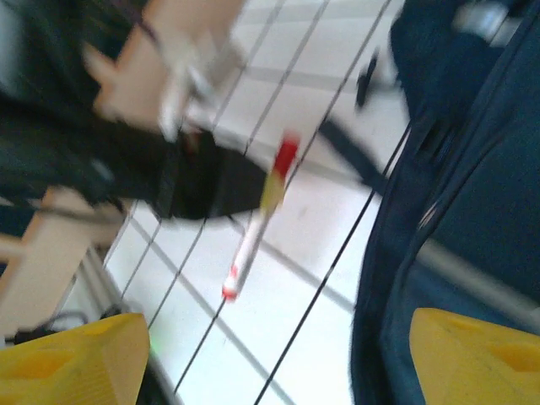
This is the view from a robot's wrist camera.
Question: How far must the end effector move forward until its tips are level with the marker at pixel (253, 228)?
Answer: Roughly 7.2 inches

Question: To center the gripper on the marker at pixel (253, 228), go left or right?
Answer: Left

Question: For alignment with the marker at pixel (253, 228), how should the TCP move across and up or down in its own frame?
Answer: 0.7 inches to the left, 2.9 inches down

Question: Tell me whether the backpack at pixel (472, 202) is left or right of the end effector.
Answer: Right

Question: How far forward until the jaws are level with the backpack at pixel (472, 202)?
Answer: Roughly 3.9 inches

